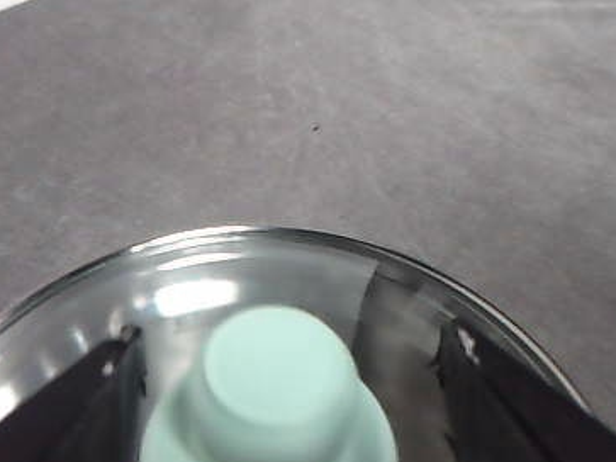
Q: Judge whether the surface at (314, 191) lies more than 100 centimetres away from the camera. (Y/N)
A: N
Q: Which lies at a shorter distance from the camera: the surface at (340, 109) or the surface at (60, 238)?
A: the surface at (60, 238)
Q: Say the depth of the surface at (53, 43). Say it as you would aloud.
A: fifty-eight centimetres
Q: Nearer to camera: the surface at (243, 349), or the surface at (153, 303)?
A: the surface at (243, 349)
